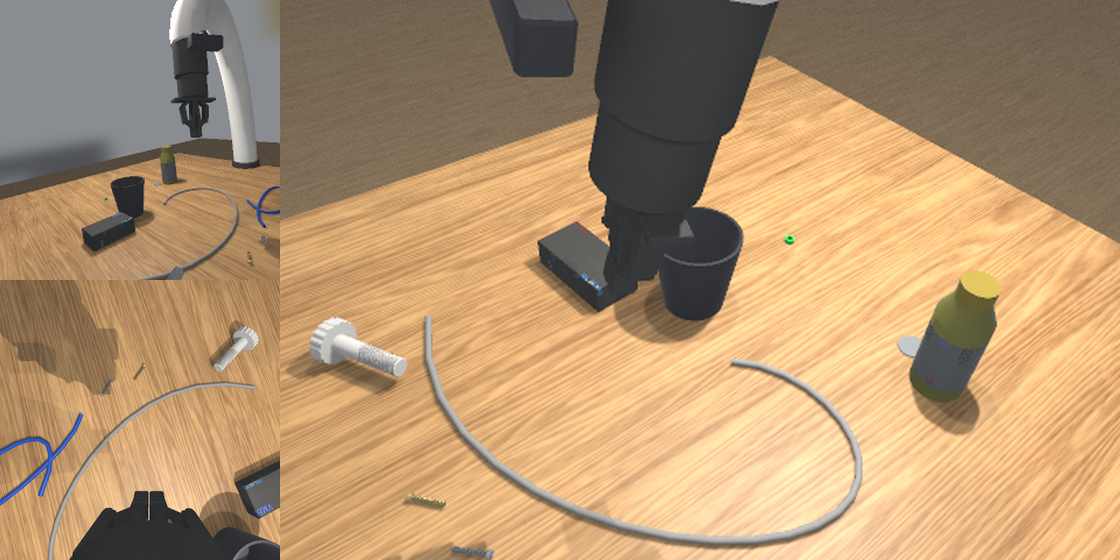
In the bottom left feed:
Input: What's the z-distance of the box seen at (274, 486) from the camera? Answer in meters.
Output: 0.310
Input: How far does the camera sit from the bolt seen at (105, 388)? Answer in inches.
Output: 13.3
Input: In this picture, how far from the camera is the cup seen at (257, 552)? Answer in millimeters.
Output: 306
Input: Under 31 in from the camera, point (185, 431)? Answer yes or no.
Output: yes
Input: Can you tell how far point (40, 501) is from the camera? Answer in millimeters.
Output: 319
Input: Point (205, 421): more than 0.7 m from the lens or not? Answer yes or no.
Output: no
